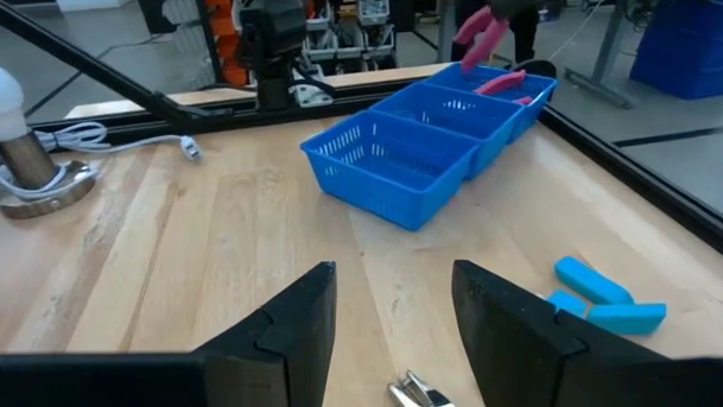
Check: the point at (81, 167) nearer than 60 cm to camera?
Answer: Yes.
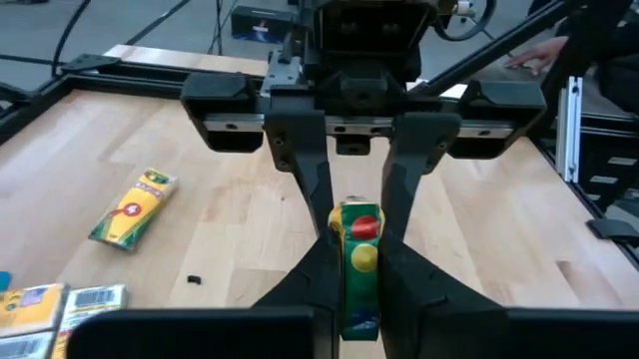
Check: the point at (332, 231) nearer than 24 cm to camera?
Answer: Yes.
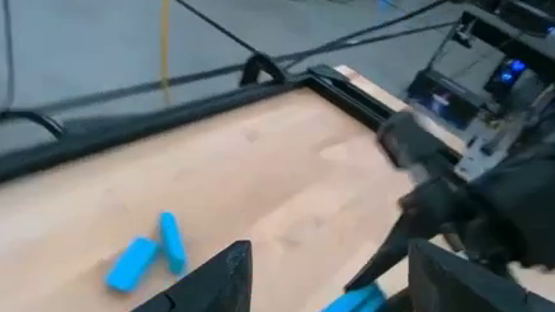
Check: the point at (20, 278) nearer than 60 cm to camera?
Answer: Yes.
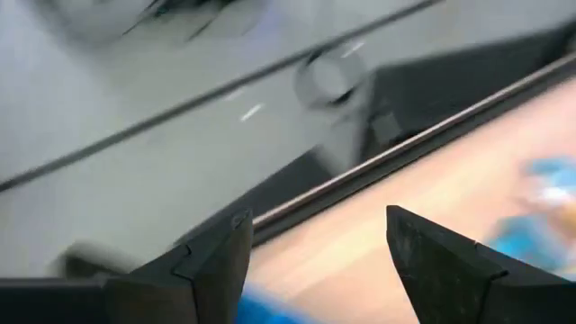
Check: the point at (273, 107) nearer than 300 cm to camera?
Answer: Yes.
